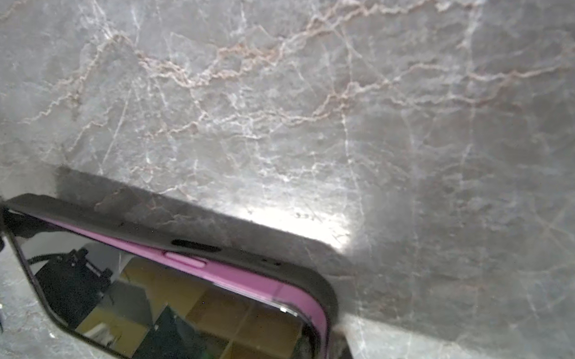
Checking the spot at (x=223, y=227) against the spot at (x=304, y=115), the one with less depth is the spot at (x=304, y=115).
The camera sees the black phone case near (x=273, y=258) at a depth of 110 millimeters.
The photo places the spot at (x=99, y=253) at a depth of 133 millimeters.
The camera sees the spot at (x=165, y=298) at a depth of 126 millimeters.
